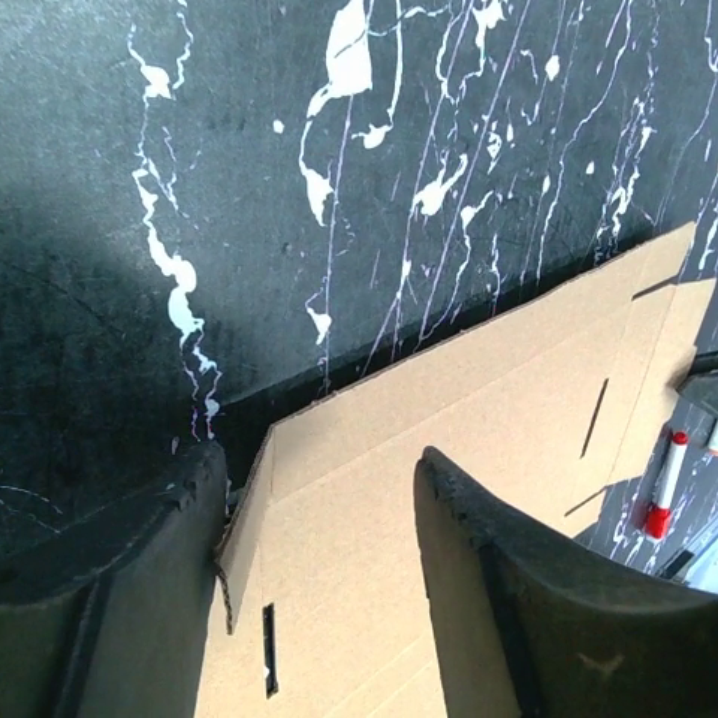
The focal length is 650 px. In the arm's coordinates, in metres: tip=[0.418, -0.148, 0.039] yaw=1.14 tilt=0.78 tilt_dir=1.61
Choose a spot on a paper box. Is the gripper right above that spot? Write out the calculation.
Paper box: pixel (480, 406)
Where the gripper would land: (262, 403)
Offset right in the image ≈ 0.090 m
Offset up in the image ≈ -0.039 m
Image right, in the arm's axes = (cos(yaw), sin(yaw)) = (cos(1.14), sin(1.14)) = (0.418, 0.909)
Image up, in the arm's axes = (-sin(yaw), cos(yaw)) = (-0.909, 0.418)
Move = offset right × image right + offset up × image up = 0.090 × (0.418, 0.909) + (-0.039) × (-0.909, 0.418) = (0.073, 0.066) m
Target = tip + move = (0.418, -0.148) + (0.073, 0.066) = (0.491, -0.082) m
Distance to move = √(0.073² + 0.066²) = 0.098 m
Lined up (within 0.02 m)? 0.098 ≥ 0.02, so no
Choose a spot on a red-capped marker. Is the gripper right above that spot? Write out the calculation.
Red-capped marker: pixel (664, 482)
Where the gripper would land: (262, 403)
Offset right in the image ≈ 0.338 m
Offset up in the image ≈ -0.220 m
Image right, in the arm's axes = (cos(yaw), sin(yaw)) = (cos(1.14), sin(1.14)) = (0.418, 0.909)
Image up, in the arm's axes = (-sin(yaw), cos(yaw)) = (-0.909, 0.418)
Move = offset right × image right + offset up × image up = 0.338 × (0.418, 0.909) + (-0.220) × (-0.909, 0.418) = (0.341, 0.215) m
Target = tip + move = (0.418, -0.148) + (0.341, 0.215) = (0.759, 0.067) m
Distance to move = √(0.341² + 0.215²) = 0.403 m
Lined up (within 0.02 m)? 0.403 ≥ 0.02, so no
